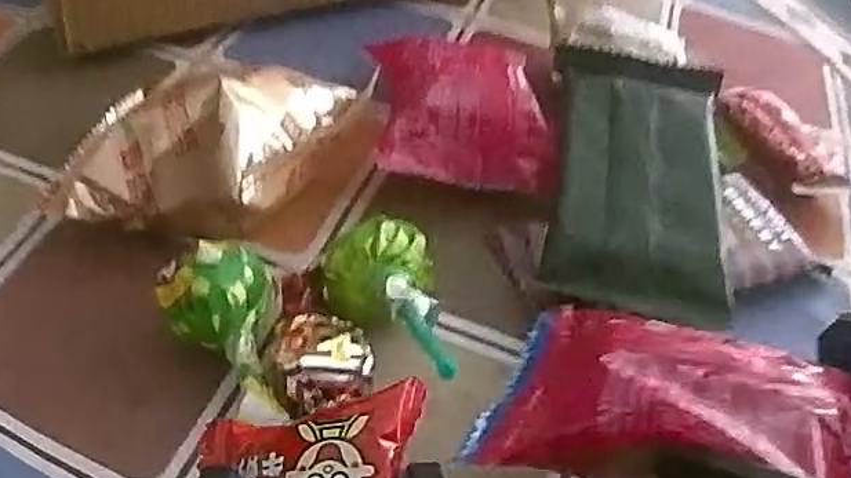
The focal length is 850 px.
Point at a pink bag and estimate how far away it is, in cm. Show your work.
Location: (461, 112)
Edges: (388, 107), (548, 120)
Apparent size = √((548 − 388)² + (120 − 107)²) = 161 px
Real size ≈ 4.5 cm
Depth = focal length × real size ÷ apparent size = 850 × 4.5 ÷ 161 = 23.8 cm
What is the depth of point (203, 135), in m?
0.205
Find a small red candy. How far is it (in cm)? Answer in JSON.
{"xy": [323, 477], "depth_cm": 11.6}
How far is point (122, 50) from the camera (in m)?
0.292
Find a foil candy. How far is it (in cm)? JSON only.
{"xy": [323, 353], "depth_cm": 17.7}
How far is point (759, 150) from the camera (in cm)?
24.5
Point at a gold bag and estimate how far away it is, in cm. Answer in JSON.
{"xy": [219, 153], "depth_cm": 19.7}
